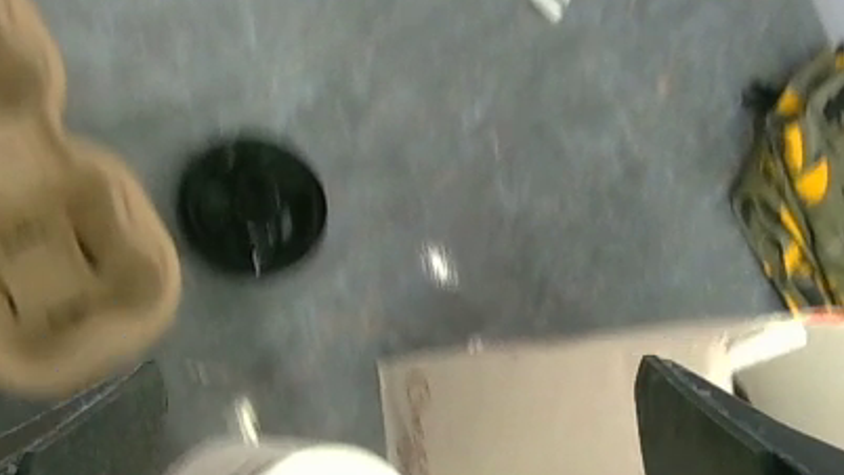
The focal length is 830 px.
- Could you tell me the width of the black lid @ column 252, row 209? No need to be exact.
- Roughly 89 mm.
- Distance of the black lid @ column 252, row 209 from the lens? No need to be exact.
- Roughly 505 mm.
